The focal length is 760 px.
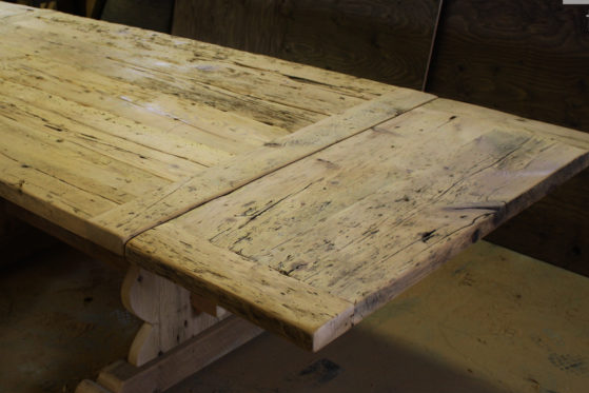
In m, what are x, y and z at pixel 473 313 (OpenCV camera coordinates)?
(0.54, 0.36, 2.38)

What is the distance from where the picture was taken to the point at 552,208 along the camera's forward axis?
2.62 meters

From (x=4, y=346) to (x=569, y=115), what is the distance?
6.12ft

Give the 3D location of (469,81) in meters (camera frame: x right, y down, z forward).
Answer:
(0.59, -0.39, 2.69)

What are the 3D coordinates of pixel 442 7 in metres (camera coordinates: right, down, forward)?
(0.50, -0.65, 2.71)

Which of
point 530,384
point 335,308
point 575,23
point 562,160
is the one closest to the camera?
point 335,308

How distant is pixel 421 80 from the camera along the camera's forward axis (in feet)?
9.04

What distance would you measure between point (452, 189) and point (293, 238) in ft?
1.10

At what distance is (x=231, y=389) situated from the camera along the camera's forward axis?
1.99 m

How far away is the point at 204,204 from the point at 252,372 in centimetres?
90

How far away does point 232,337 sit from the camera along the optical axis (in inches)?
80.8

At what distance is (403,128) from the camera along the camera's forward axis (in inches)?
65.0

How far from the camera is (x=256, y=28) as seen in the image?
322 centimetres

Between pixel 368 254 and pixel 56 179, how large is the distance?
1.94 feet

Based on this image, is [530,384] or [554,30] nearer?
[530,384]

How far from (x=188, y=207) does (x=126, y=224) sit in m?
0.12

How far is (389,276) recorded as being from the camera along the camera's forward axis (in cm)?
109

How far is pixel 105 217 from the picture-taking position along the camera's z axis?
1.22 meters

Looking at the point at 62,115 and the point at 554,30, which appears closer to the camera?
the point at 62,115

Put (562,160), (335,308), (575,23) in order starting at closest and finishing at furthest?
1. (335,308)
2. (562,160)
3. (575,23)

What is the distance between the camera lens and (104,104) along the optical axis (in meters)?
1.74

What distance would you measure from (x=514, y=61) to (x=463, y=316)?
0.86 m

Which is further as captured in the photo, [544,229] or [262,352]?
[544,229]
